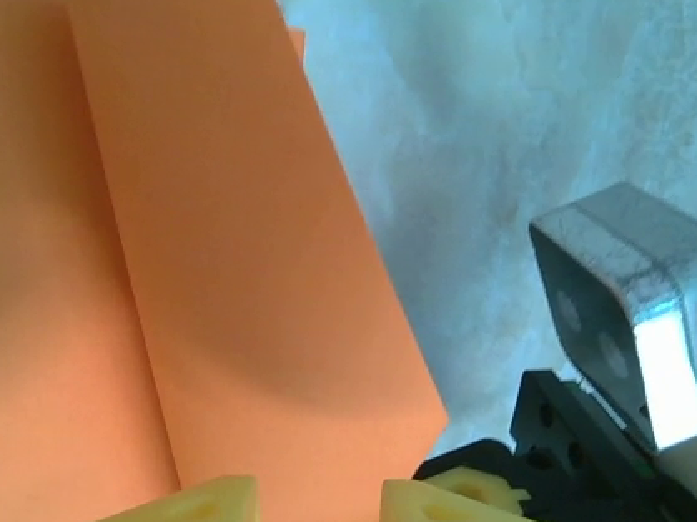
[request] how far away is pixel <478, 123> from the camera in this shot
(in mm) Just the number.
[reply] 219
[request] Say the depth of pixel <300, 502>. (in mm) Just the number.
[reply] 110
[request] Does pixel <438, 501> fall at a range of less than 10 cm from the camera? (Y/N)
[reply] Y
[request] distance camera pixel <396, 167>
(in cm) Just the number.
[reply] 18.5
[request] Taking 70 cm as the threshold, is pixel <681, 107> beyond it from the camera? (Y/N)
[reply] N
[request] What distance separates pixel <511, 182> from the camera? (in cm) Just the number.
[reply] 24.8
